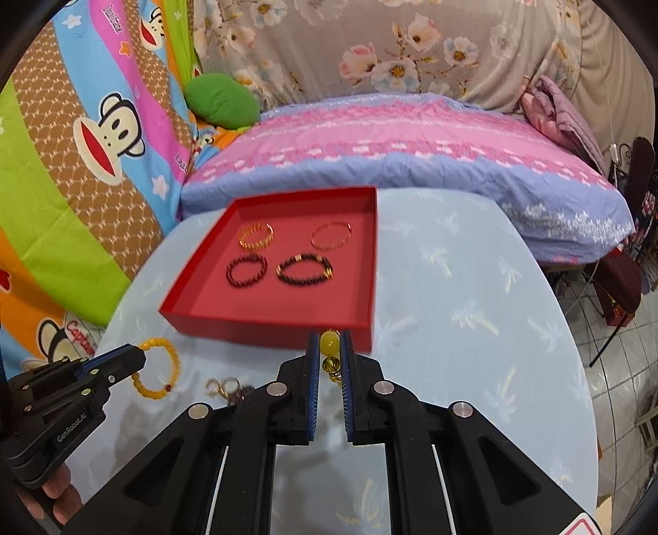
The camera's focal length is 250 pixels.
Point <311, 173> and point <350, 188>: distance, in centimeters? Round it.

15 centimeters or so.

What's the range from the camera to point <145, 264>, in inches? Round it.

16 inches.

